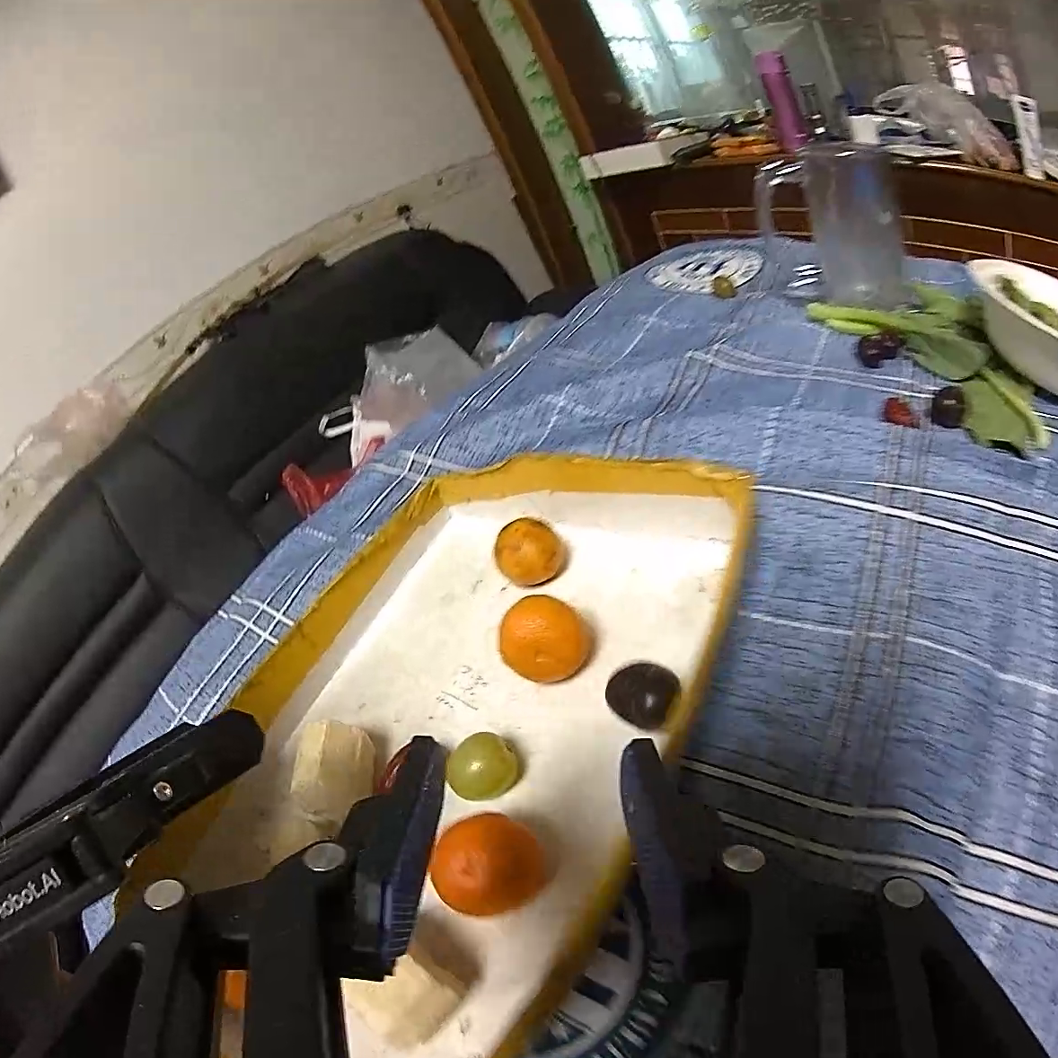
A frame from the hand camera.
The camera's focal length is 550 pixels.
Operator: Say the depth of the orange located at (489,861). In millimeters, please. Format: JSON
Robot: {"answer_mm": 152}
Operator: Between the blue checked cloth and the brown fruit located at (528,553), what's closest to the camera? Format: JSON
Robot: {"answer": "blue checked cloth"}
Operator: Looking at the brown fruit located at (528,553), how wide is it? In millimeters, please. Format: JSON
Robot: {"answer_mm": 33}
